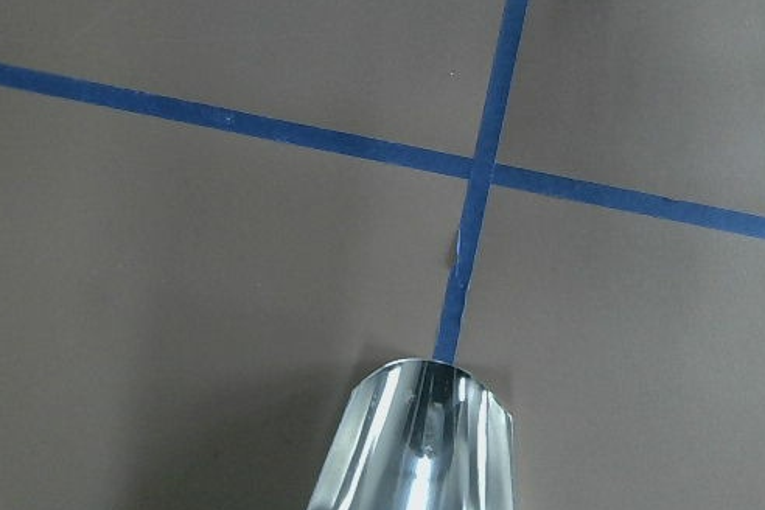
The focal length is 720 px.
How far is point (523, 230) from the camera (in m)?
0.333
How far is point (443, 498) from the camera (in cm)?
30.9
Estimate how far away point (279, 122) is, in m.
0.330
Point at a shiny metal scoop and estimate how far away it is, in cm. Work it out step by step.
Position in the image: (412, 501)
Opposite edges: (321, 475), (512, 475)
Apparent span = 512 − 321 = 191 px
Physical span ≈ 8.4 cm
Depth = focal length × physical span ÷ apparent span = 720 × 8.4 ÷ 191 = 31.7 cm
